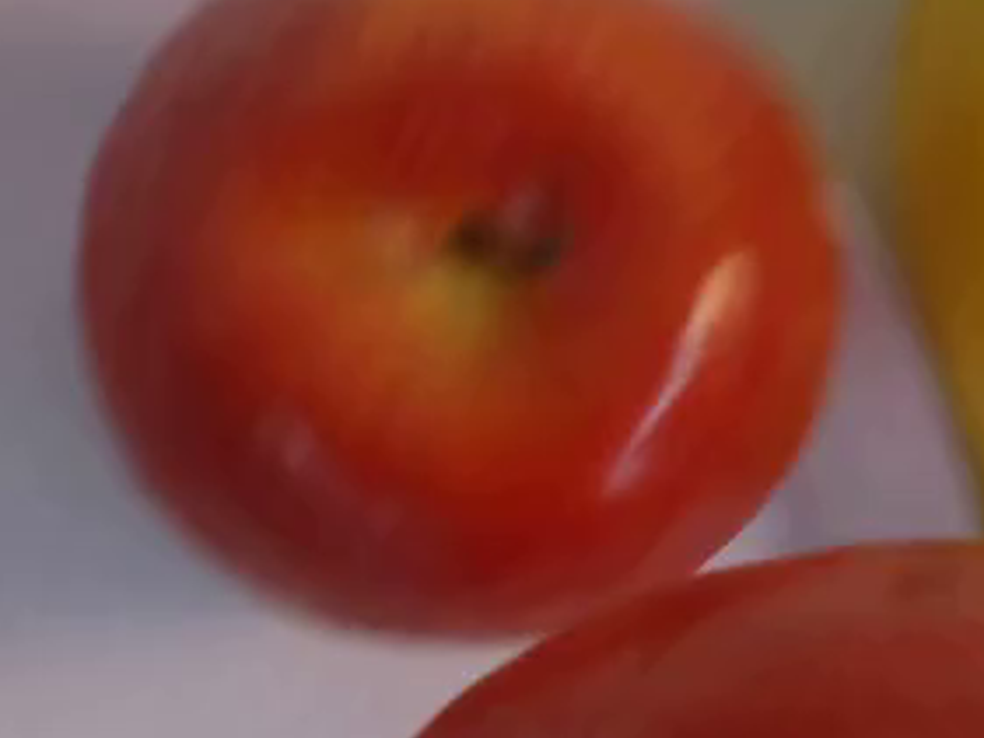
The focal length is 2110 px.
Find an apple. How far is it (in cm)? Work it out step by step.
Pixel: (460, 243)
Edges: (82, 283), (838, 283)
Apparent span = 838 − 82 = 756 px
Physical span ≈ 7.8 cm
Distance = focal length × physical span / apparent span = 2110 × 7.8 / 756 = 21.8 cm
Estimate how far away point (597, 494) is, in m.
0.209
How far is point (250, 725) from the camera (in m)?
0.286
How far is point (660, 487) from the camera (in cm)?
21.1
